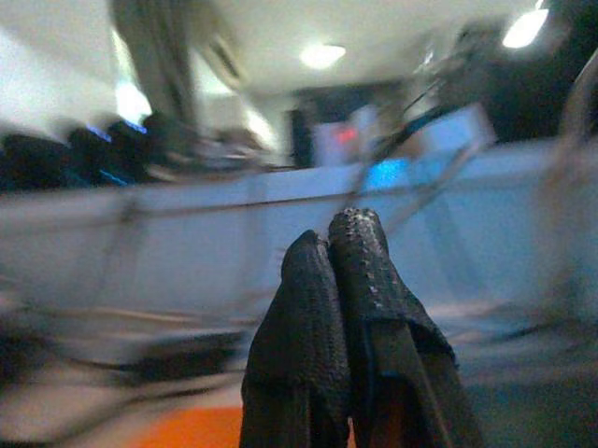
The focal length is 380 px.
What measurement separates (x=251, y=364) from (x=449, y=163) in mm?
424

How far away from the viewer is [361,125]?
0.483m

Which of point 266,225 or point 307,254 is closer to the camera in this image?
point 307,254

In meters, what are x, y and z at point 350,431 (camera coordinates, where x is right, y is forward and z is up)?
(0.008, 0.062, -0.034)

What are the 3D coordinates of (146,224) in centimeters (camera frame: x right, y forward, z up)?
(-20.3, 49.6, 0.0)

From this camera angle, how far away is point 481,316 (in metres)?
0.471

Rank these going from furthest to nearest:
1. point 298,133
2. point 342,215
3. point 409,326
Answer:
1. point 298,133
2. point 342,215
3. point 409,326

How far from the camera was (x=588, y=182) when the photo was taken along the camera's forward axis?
417 millimetres

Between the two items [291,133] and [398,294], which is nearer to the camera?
[398,294]

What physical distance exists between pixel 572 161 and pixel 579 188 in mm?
32

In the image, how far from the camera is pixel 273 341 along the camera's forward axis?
0.065 m

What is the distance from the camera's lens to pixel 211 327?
0.496m

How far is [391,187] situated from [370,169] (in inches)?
1.36

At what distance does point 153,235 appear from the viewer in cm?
49.6

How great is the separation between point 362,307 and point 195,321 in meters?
0.472

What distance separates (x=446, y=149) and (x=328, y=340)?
416 millimetres

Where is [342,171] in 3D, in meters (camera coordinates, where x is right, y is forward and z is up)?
(0.051, 0.454, 0.064)

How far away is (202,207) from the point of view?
1.576 feet

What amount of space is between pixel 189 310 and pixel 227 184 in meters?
0.175

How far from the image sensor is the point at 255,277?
48.6 centimetres

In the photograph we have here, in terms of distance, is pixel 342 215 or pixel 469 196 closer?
pixel 342 215

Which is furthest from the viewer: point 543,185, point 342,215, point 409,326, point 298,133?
point 298,133

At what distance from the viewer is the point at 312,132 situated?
1.727ft
